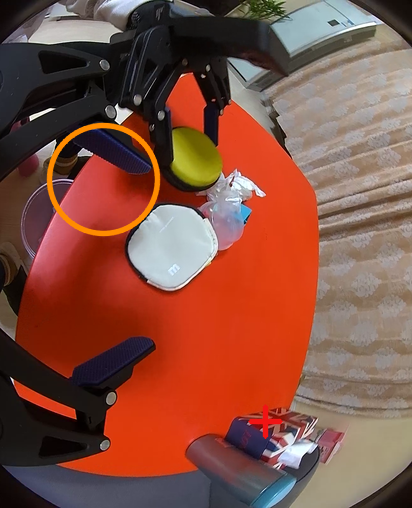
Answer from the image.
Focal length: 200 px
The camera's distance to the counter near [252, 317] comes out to 29 cm.
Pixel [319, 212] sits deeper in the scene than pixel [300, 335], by 68 cm.
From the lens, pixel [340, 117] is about 88 cm away.
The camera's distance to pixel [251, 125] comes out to 38 cm.
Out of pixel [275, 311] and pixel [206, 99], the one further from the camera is pixel [275, 311].
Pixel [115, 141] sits 7 cm from the camera.
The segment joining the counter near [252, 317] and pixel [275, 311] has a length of 6 cm.
